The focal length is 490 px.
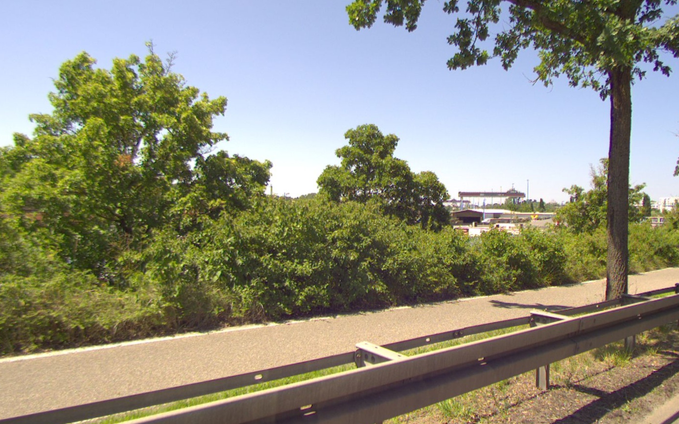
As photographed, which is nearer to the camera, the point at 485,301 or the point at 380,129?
the point at 485,301

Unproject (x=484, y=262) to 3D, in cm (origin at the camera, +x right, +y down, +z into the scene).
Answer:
(294, 98, 965)

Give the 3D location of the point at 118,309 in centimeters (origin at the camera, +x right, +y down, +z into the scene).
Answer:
(-243, 104, 547)

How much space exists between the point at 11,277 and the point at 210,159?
4.35 meters

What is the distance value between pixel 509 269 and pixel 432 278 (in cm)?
279

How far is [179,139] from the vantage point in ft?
26.3

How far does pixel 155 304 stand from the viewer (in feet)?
18.3

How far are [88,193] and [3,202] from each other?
1.05m

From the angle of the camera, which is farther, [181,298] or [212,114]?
[212,114]

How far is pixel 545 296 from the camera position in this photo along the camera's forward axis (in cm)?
929

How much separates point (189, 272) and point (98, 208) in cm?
266

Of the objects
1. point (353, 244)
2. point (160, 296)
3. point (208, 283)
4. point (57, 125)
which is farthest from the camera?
point (57, 125)

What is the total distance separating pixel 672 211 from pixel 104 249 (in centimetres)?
4534

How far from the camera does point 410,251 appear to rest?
8305 mm

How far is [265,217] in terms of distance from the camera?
24.3 feet

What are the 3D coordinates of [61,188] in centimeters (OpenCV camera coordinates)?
(-400, -33, 728)

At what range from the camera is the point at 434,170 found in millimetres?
17957

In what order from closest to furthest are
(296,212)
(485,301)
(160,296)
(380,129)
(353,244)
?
(160,296) → (296,212) → (353,244) → (485,301) → (380,129)

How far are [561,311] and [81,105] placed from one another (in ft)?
26.9

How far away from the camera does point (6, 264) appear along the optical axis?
18.6ft

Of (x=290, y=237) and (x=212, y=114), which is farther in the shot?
(x=212, y=114)

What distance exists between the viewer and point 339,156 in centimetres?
1742

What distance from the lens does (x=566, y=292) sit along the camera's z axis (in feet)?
32.7
